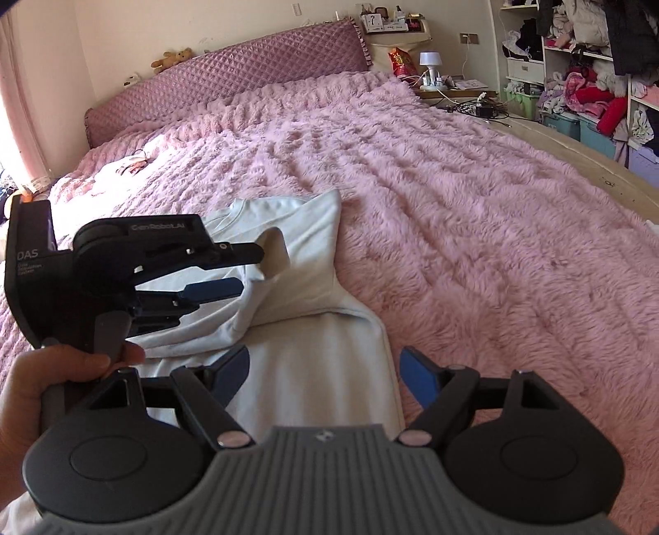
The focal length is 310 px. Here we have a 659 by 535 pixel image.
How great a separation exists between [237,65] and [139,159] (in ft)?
2.932

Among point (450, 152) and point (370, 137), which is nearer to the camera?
point (450, 152)

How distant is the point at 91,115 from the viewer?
1.551m

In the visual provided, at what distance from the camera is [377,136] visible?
0.725m

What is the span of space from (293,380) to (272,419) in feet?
0.119

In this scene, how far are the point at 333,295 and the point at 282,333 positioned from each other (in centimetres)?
5.9

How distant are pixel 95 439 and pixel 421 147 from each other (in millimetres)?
660

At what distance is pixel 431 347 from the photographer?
0.228m

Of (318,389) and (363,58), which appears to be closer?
(318,389)

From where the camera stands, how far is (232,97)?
5.099 feet

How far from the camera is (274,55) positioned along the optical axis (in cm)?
153.9

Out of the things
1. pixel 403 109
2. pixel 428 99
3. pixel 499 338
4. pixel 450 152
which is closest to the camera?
pixel 499 338

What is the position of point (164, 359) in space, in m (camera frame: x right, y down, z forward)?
(-0.158, 0.080, 0.269)

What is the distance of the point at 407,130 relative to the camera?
2.350 feet

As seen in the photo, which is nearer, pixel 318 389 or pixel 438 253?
pixel 318 389

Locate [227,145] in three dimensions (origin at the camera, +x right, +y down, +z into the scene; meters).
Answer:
(-0.387, -0.526, 1.109)

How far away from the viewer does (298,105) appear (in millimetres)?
1364

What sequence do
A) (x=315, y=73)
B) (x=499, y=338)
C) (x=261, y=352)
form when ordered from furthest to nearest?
(x=315, y=73), (x=261, y=352), (x=499, y=338)

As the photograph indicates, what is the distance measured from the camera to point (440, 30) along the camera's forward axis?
5.362 feet

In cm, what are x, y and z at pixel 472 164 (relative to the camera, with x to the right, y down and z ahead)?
(25.8, -19.9, 47.4)

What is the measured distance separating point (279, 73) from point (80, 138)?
150.5cm

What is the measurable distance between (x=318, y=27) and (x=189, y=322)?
202.4 centimetres

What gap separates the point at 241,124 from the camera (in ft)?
4.443
